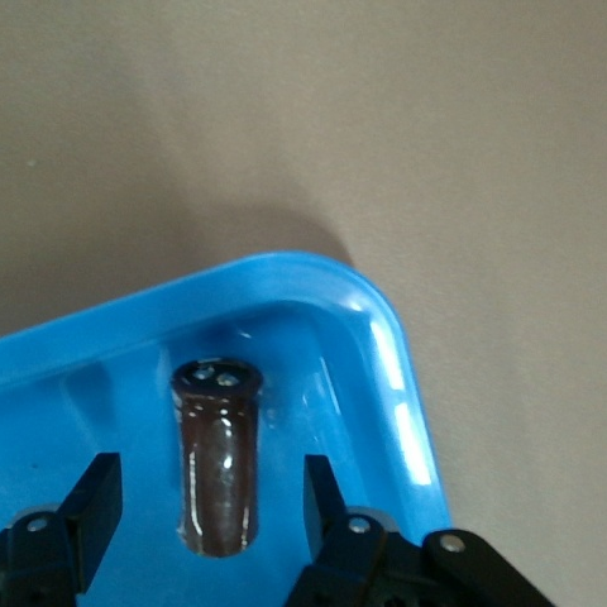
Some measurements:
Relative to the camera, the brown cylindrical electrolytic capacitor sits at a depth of 149 mm.
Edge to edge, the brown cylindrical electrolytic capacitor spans 24 mm.
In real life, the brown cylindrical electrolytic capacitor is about 66 mm long.
